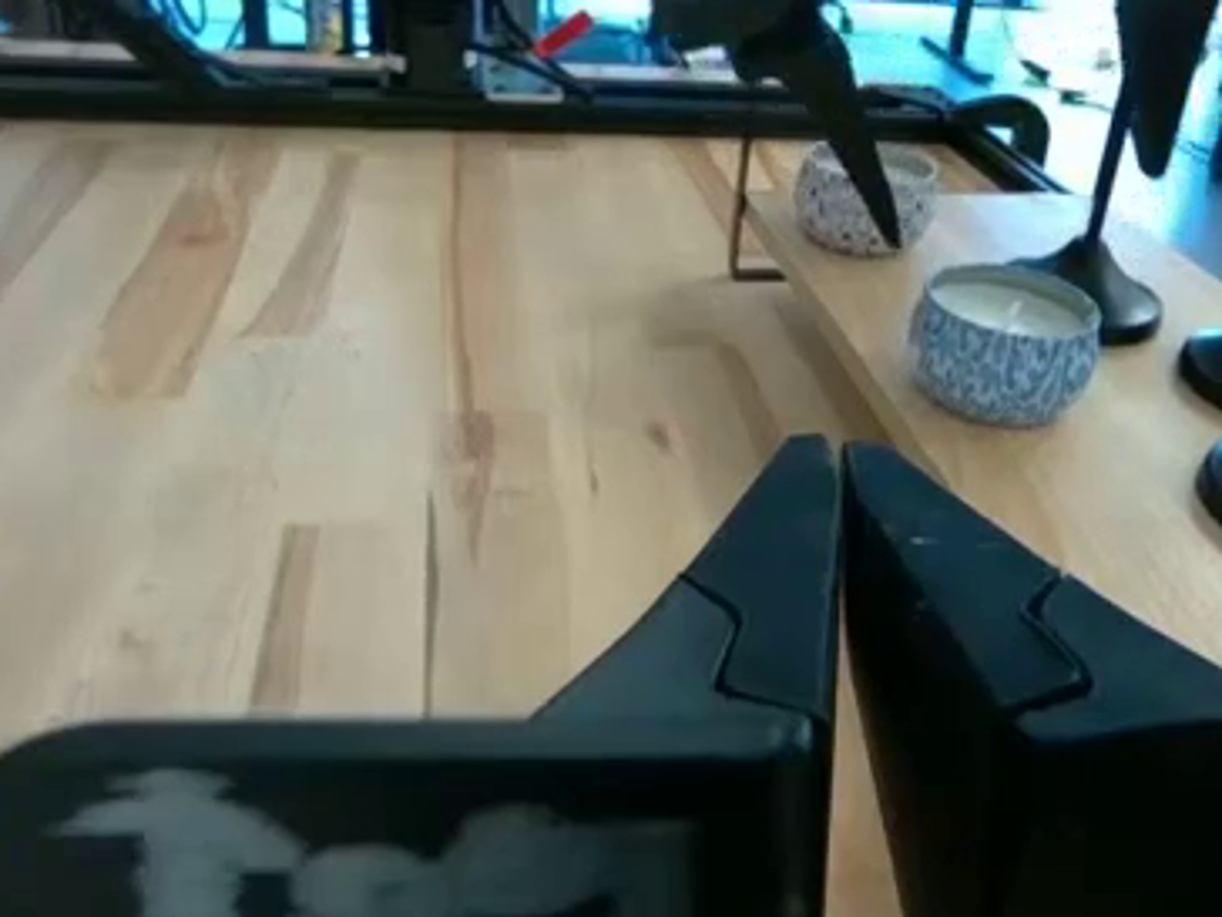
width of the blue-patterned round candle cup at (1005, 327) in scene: 0.058m.
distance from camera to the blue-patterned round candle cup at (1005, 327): 0.366m.
